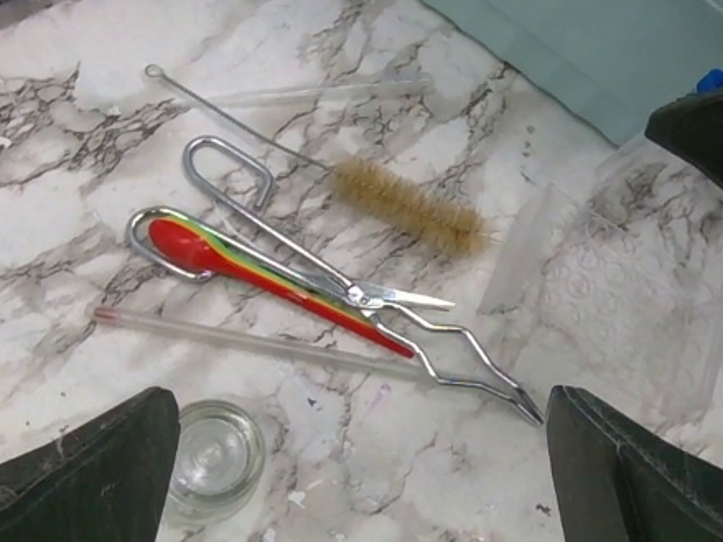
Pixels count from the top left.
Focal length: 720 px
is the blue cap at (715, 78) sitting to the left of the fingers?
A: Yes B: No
B: No
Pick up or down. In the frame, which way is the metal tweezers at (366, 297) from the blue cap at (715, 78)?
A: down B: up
A: down
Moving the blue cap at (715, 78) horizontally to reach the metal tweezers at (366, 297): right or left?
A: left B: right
A: left
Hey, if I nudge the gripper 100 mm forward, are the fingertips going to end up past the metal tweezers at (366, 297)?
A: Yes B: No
B: No
